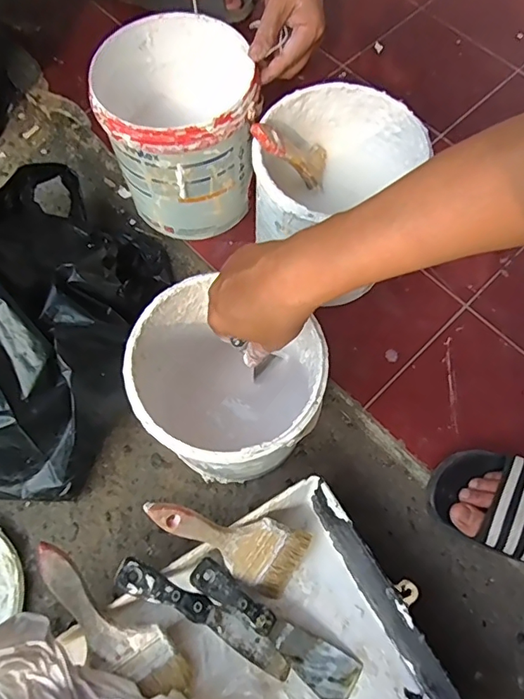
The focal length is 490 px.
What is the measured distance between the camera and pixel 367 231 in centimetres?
30.5

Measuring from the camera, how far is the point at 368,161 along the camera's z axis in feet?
1.978

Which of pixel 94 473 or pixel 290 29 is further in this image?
pixel 94 473

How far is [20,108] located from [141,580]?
2.510 ft

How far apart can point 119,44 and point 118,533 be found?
56.6 cm

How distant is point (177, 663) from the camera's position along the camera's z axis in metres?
0.480

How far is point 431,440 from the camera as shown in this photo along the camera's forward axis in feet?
1.881

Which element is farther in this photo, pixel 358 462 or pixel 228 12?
pixel 228 12

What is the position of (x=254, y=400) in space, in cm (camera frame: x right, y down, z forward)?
(-0.9, 6.3, 60.5)

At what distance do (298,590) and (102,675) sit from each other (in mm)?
213

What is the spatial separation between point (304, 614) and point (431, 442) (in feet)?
0.787

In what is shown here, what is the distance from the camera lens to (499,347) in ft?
2.037

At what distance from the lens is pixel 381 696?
51.4 centimetres

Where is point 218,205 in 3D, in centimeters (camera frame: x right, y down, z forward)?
(-5.5, -18.6, 63.0)

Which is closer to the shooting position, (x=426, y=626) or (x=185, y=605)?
(x=185, y=605)

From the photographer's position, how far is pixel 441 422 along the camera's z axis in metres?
0.582

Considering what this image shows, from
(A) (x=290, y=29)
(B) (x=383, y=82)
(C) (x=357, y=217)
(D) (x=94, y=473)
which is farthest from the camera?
(B) (x=383, y=82)

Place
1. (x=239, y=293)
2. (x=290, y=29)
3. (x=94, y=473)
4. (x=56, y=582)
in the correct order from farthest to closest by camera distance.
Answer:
(x=94, y=473), (x=290, y=29), (x=56, y=582), (x=239, y=293)

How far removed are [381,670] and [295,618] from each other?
103 millimetres

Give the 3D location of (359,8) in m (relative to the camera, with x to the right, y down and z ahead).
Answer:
(0.177, -0.620, 0.892)

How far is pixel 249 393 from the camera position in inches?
23.71

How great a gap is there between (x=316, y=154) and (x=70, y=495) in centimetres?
48.9

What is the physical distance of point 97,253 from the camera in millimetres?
582
